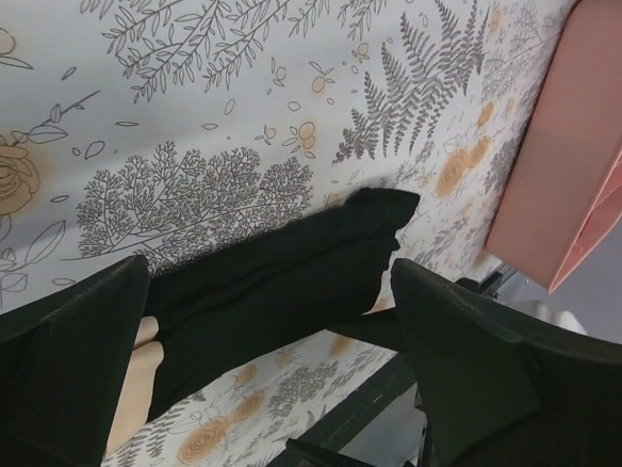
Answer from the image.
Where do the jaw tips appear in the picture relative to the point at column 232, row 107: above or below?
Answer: below
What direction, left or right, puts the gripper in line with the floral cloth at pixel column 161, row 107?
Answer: left
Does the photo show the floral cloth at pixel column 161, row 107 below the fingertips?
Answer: no
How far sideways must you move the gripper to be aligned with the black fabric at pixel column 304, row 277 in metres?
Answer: right: 0.020
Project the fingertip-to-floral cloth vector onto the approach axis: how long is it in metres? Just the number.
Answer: 0.053
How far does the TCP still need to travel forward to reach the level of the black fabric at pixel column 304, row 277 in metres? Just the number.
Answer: 0.054
